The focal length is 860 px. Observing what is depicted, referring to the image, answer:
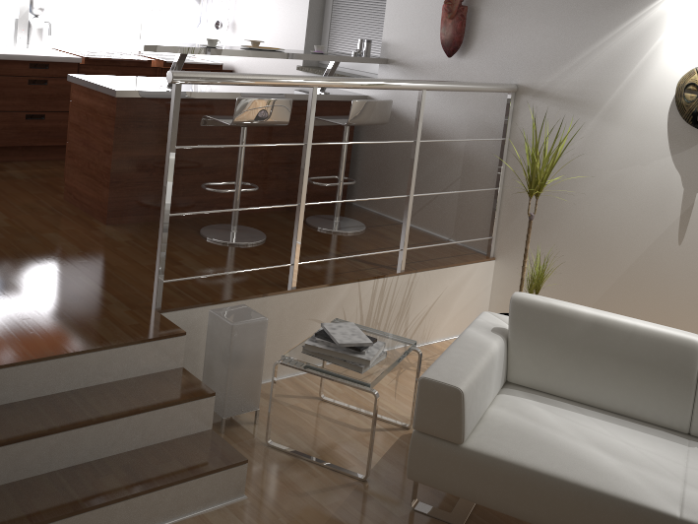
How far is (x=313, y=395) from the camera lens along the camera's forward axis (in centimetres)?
431

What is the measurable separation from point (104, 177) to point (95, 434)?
2096mm

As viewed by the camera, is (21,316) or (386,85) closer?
(21,316)

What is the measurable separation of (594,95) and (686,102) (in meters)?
0.54

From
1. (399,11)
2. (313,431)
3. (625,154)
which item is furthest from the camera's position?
(399,11)

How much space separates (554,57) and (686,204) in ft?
3.51

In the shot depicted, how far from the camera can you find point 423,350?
198 inches

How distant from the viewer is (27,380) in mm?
3225

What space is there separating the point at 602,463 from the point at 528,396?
50 cm

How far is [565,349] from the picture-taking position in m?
3.64

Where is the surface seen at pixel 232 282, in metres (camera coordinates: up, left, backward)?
(-0.10, 0.57, -4.30)

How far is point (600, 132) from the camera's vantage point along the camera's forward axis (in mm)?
4686

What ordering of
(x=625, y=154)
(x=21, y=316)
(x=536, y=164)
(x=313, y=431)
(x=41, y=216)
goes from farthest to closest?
(x=41, y=216)
(x=625, y=154)
(x=536, y=164)
(x=313, y=431)
(x=21, y=316)

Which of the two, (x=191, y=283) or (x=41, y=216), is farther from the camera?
(x=41, y=216)

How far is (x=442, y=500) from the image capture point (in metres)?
3.61

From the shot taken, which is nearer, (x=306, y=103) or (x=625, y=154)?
(x=625, y=154)

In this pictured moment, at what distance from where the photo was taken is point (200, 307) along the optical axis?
397 cm

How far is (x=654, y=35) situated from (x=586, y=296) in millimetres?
1448

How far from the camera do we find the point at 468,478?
323 centimetres

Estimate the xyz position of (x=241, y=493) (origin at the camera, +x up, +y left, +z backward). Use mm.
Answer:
(-842, 403, -3410)

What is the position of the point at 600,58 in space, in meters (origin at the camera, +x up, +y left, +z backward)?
(1.09, -1.36, -4.62)

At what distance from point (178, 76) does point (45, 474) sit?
158cm

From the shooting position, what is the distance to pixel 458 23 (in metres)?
5.20
